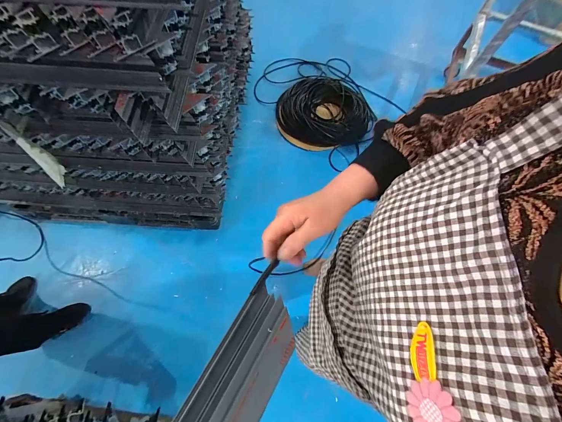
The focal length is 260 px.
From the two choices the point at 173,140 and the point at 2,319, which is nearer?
the point at 173,140

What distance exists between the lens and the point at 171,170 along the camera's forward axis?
0.856 m

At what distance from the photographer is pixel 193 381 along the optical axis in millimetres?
1059

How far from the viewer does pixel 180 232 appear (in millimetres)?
1294

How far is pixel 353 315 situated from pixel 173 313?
1083 millimetres

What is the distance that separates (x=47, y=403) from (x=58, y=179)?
0.722 m

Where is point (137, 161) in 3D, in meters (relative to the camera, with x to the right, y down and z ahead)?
(-0.460, -0.158, 0.829)

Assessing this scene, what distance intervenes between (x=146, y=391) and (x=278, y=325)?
1159 millimetres

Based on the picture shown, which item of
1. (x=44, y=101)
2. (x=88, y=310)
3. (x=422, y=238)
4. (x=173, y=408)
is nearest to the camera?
(x=422, y=238)

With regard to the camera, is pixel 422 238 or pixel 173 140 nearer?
pixel 422 238

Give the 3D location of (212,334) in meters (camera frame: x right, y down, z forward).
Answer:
(-0.308, 0.556, 1.167)

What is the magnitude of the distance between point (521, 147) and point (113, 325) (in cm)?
142.9

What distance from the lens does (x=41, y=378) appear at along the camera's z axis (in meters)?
1.004

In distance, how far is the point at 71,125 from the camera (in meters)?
0.711

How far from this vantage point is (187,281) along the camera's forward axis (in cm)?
121.1

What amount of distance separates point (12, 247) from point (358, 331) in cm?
171.1

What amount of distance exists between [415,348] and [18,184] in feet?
4.656

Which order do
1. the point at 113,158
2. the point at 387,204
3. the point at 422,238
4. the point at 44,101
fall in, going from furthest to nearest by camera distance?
the point at 113,158 > the point at 44,101 > the point at 387,204 > the point at 422,238

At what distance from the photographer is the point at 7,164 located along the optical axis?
0.889 meters

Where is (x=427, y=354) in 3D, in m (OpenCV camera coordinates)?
(0.109, 0.106, 0.193)

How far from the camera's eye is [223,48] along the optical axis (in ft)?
3.335

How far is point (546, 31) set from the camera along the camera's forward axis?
1485mm
